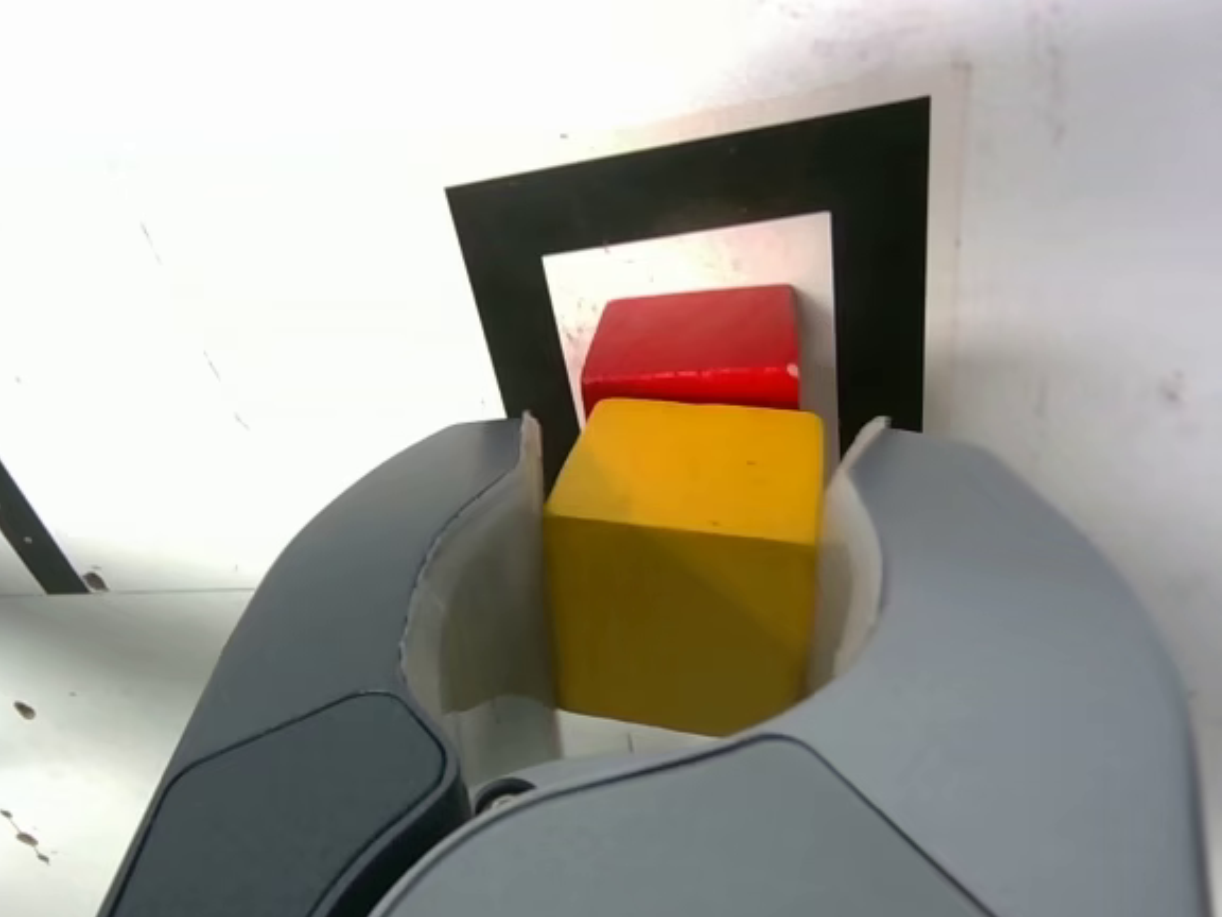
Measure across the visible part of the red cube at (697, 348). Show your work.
True span: about 4.1 cm
Opposite edges: (587, 352), (803, 346)
Apparent span = sqrt((803 - 587)^2 + (352 - 346)^2) = 216 px
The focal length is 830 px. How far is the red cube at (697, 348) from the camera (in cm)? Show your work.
Distance from the camera = focal length * true span / apparent span = 830 * 4.1 / 216 = 15.8 cm
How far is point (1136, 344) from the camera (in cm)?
16.9
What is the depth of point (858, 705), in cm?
6.5
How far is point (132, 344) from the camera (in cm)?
22.4
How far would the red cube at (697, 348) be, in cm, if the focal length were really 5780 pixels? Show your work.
Distance from the camera = focal length * true span / apparent span = 5780 * 4.1 / 216 = 109.7 cm
